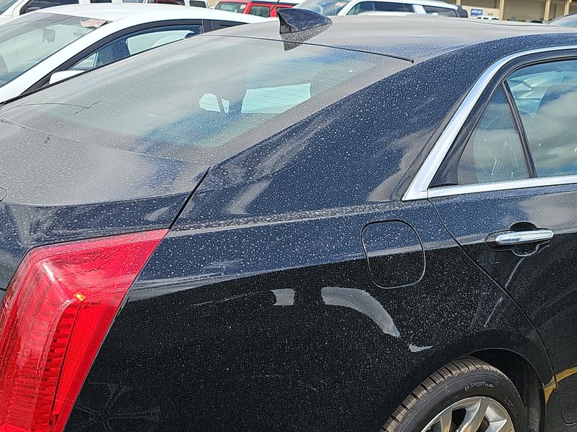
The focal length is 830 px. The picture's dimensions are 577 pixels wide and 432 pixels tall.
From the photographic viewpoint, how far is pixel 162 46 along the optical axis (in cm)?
350

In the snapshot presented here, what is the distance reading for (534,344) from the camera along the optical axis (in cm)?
246

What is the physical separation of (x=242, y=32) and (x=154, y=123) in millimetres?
927

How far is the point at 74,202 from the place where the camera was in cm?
193

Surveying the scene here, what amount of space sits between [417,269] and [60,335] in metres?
0.90

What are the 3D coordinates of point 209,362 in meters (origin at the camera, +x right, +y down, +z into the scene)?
(-0.17, 0.33, 1.86)

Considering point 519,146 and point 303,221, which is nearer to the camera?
point 303,221

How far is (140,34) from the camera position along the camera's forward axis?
20.8ft

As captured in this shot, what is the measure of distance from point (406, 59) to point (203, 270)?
42.1 inches

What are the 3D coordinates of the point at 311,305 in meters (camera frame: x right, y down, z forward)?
(0.05, 0.21, 1.96)

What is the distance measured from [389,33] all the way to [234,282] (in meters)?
1.38

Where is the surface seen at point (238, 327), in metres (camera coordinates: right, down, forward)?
(-0.11, 0.25, 1.88)

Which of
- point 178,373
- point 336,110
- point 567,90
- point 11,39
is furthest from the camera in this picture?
point 11,39

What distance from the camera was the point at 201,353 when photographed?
1.85m

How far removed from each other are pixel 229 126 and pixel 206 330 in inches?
27.5

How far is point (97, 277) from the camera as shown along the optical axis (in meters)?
1.79

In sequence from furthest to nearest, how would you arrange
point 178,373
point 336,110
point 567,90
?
point 567,90 > point 336,110 > point 178,373

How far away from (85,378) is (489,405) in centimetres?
123

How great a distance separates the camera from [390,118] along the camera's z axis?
230cm

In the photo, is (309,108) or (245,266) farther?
(309,108)

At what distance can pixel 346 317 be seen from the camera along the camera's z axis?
2013 mm

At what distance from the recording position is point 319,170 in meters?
2.11

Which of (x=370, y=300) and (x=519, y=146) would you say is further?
(x=519, y=146)
